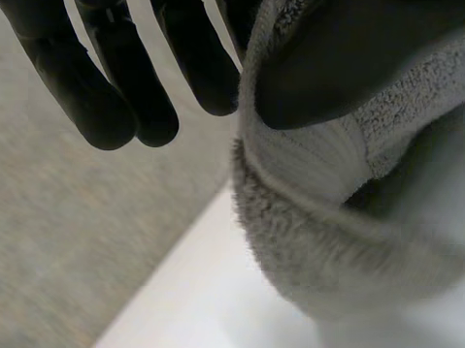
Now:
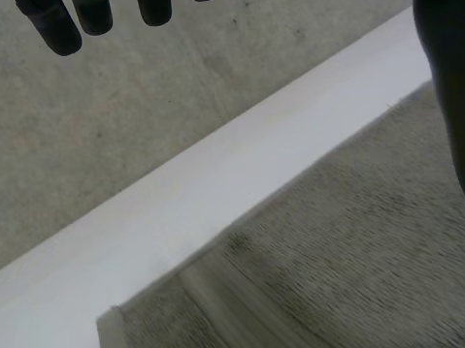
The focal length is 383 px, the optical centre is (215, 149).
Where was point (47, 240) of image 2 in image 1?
[144, 287]
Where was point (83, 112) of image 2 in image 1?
[140, 149]
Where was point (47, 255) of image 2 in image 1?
[152, 303]
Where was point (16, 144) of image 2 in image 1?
[87, 201]
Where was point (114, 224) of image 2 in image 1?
[211, 254]
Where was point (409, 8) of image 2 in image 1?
out of view
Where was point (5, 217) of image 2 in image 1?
[97, 276]
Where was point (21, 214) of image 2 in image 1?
[112, 268]
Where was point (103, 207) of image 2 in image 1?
[189, 238]
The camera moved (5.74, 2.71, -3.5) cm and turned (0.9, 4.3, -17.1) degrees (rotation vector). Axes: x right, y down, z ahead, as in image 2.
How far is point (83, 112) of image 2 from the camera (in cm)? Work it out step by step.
In image 1: (140, 149)
Lens distortion: small
With the camera's turn undone = (140, 149) rotated by (-0.9, -4.3, 17.1) degrees = (113, 128)
Disparity in x = 113 - 83 = 30 px
Pixels from centre = 113 - 215 = -102 px
Depth = (focal length * move right - pixels from centre * move ahead) / disparity = (383 * 5.74 - (-102) * (-3.5)) / 30 = (2198.42 - 357) / 30 = 1841.42 / 30 = 61.4 cm
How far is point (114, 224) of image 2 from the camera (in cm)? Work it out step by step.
In image 1: (211, 254)
Lens distortion: small
With the camera's turn undone = (211, 254) rotated by (-0.9, -4.3, 17.1) degrees = (151, 251)
Disparity in x = 151 - 114 = 37 px
Pixels from centre = 151 - 215 = -64 px
Depth = (focal length * move right - pixels from centre * move ahead) / disparity = (383 * 5.74 - (-64) * (-3.5)) / 37 = (2198.42 - 224) / 37 = 1974.42 / 37 = 53.4 cm
